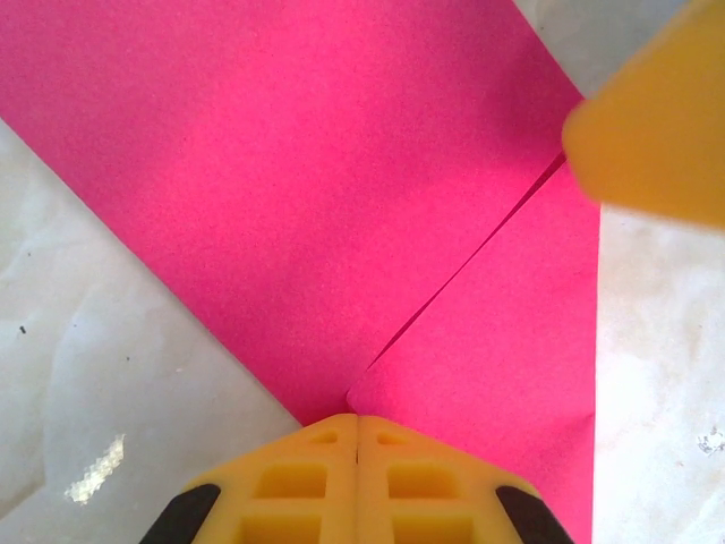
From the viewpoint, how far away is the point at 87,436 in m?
0.085

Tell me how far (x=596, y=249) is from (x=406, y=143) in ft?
0.173

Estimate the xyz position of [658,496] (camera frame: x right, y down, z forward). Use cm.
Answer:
(7.8, 5.6, 11.3)

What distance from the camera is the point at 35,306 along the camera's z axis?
0.082 m

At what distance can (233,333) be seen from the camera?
0.089m

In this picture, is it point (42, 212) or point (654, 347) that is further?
point (654, 347)

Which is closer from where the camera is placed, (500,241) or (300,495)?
(300,495)

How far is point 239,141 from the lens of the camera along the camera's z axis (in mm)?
88

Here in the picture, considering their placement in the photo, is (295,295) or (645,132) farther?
(295,295)

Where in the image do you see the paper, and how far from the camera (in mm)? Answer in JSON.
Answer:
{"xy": [340, 170], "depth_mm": 92}

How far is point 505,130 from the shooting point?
99 millimetres

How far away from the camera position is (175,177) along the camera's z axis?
3.38 inches

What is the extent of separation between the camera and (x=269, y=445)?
0.251 ft

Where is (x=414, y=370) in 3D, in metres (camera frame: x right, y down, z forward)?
(0.013, 0.021, 0.097)

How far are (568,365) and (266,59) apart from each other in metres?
0.095

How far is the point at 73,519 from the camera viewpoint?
0.085 meters

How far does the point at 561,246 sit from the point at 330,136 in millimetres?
59

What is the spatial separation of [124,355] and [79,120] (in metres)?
0.045
